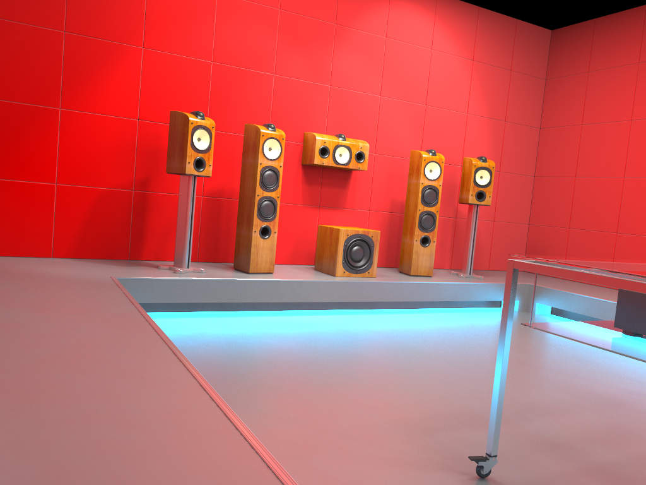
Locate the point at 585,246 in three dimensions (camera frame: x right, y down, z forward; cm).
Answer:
(248, 4, 528)

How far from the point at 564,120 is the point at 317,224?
2.80 metres

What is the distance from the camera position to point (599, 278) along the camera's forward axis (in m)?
1.41

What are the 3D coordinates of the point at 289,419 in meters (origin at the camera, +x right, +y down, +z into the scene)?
(-0.12, 0.64, 2.03)

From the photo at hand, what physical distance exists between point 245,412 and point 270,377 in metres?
0.43

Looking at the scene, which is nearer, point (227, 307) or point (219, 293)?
point (219, 293)

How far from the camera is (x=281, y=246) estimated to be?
15.0 feet

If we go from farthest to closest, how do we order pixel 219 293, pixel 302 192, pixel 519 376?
pixel 302 192
pixel 219 293
pixel 519 376

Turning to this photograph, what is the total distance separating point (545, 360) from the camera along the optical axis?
324cm

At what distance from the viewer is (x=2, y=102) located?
3557 millimetres

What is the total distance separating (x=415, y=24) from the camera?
16.3ft

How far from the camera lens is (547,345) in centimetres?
364

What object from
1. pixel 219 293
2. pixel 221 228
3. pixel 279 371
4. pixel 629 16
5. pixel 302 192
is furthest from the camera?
pixel 629 16

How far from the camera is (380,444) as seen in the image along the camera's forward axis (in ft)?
6.19

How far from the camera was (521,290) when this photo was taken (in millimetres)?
4814

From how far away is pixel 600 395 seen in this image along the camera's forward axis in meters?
2.67

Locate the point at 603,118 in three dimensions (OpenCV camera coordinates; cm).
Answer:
(260, -115, 518)

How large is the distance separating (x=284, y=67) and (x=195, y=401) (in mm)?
3473

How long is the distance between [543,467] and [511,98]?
4.49 m

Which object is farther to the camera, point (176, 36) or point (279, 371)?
point (176, 36)

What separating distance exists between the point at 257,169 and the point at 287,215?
82cm

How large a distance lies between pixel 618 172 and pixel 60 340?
15.8ft
